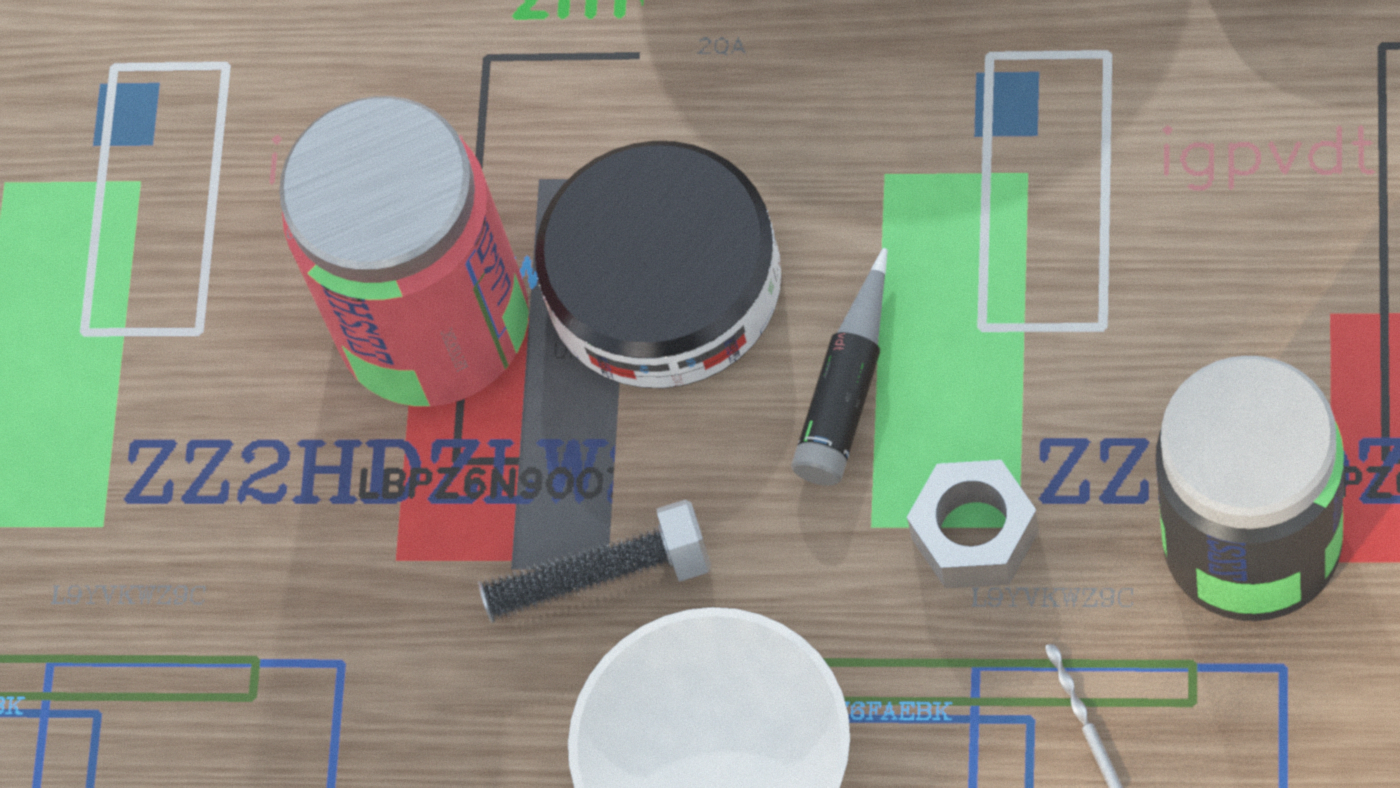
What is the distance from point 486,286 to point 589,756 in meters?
0.166

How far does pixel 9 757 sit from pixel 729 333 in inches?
11.53

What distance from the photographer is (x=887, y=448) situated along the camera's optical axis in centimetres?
162.0

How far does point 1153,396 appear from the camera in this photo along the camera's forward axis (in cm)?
161.6

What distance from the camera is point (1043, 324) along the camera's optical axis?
5.355 ft

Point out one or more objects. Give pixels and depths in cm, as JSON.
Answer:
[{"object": "nut", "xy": [958, 492], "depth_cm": 159.7}]

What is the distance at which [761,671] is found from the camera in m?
1.582

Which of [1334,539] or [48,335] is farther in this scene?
[48,335]

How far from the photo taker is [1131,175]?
165.1 centimetres

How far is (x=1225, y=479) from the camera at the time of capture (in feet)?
4.904

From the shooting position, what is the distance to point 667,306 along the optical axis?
1.614 m

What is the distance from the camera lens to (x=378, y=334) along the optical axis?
62.48 inches

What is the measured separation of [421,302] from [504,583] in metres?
0.106

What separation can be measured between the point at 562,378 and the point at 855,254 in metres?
0.114

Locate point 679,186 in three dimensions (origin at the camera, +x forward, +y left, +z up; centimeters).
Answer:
(163.2, 0.7, 7.4)

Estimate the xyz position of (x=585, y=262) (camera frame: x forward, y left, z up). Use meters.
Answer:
(1.625, 0.040, 0.046)

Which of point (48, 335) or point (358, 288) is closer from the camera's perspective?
point (358, 288)
